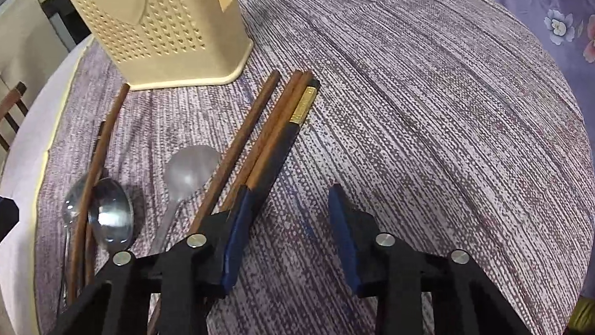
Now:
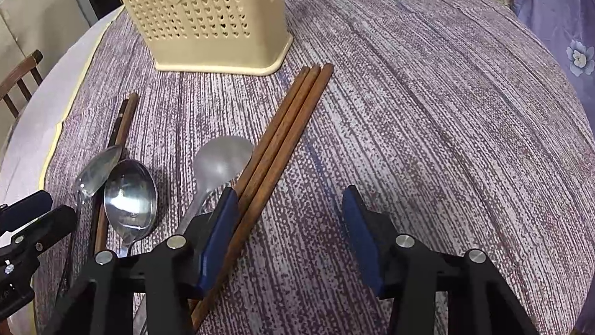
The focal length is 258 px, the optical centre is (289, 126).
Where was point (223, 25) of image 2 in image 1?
[180, 41]
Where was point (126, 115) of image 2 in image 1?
[103, 136]
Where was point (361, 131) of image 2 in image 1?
[321, 126]
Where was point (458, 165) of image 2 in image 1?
[425, 149]
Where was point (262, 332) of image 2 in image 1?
[238, 331]
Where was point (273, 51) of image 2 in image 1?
[232, 59]
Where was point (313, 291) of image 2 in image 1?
[281, 288]
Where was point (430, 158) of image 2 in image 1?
[394, 145]
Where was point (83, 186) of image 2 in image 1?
[70, 208]
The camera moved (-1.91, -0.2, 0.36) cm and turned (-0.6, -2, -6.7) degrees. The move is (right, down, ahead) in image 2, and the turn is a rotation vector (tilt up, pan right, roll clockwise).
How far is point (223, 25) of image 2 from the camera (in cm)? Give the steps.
In image 1: (180, 41)
Lens distortion: too large to triangulate
Estimated depth ≈ 17.3 cm
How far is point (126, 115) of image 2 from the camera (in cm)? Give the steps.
In image 1: (103, 136)
Lens distortion: too large to triangulate
Estimated depth ≈ 18.5 cm
